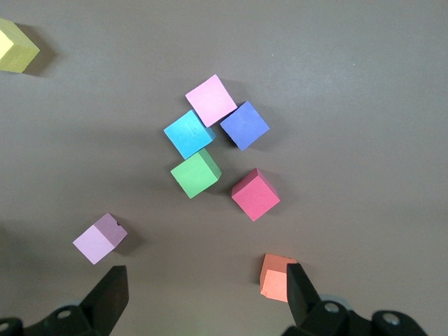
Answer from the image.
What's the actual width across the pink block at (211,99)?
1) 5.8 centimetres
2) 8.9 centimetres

1)

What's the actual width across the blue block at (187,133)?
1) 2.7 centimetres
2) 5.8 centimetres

2)

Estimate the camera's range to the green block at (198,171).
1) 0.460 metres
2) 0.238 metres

1)

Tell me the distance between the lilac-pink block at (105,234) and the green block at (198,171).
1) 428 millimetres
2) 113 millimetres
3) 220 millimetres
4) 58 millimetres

3)

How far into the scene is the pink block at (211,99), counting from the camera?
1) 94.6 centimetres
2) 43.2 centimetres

2)

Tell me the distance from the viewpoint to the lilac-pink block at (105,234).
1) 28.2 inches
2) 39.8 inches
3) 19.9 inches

3)

